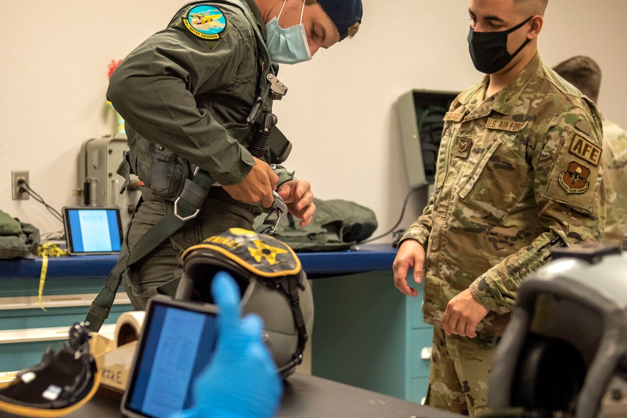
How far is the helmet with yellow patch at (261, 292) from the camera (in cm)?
153.8
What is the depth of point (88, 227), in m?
3.107
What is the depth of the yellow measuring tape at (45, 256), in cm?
303.5
